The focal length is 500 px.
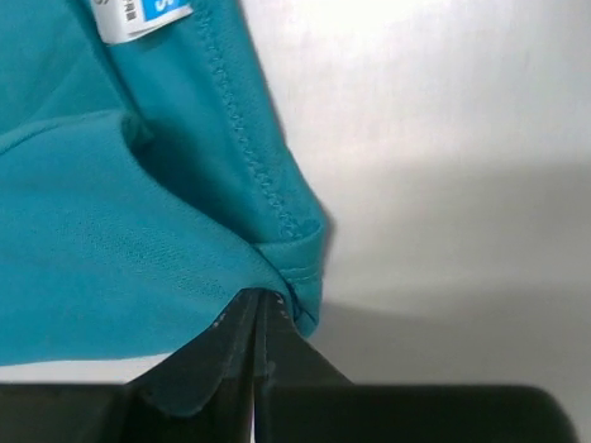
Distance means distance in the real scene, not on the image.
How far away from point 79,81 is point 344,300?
10.9 cm

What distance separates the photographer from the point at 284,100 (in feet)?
0.460

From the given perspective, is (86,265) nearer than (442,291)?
No

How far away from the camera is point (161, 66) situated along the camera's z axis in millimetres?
153

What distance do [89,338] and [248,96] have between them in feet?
0.347

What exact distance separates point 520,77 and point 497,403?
10.6cm

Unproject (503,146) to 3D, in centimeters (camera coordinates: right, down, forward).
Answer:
(5.1, -1.8, 12.4)

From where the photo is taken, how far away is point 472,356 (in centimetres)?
13.7

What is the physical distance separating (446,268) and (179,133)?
90 mm

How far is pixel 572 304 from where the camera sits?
0.126 metres

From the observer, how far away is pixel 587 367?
127 mm

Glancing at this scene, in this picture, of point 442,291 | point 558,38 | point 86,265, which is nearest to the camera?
point 558,38

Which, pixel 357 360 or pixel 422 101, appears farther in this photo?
pixel 357 360

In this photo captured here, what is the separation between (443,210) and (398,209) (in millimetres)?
12

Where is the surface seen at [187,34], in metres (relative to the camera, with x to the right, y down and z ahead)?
(-0.032, -0.054, 0.147)

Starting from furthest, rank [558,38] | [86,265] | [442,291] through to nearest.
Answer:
[86,265] → [442,291] → [558,38]

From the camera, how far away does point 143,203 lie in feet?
0.509

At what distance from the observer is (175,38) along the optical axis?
0.149 m

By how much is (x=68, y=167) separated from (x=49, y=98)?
25 millimetres

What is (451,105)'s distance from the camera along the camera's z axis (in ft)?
0.414

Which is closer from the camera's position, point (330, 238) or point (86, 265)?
point (330, 238)

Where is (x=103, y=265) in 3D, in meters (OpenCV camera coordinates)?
(-0.065, 0.015, 0.166)

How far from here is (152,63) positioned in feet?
0.503
